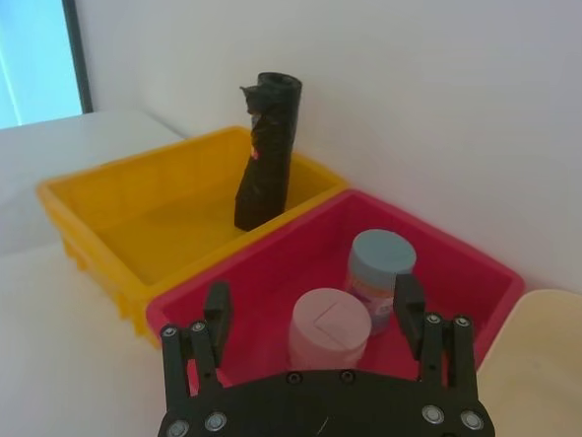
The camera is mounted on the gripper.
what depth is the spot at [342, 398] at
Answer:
10.8 centimetres
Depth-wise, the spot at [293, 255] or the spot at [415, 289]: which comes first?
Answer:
the spot at [415, 289]
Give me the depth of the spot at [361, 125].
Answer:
36.9 centimetres
